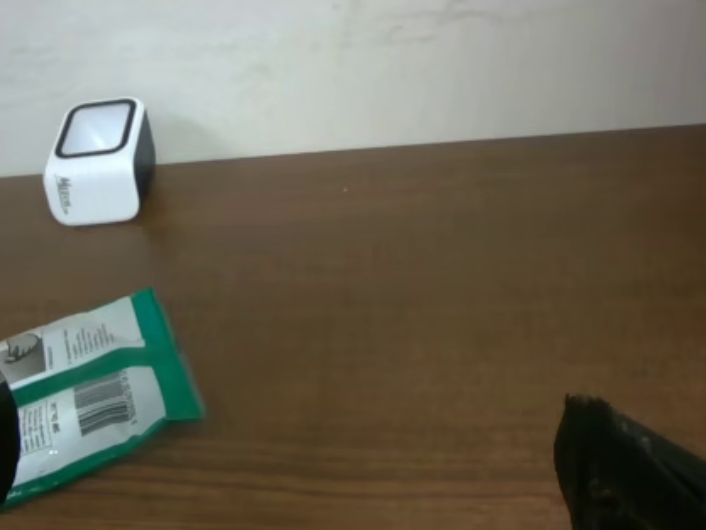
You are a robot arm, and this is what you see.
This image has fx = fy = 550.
[request] For my lab report, what is the width of the black barcode, in metres?
[reply] 0.029 metres
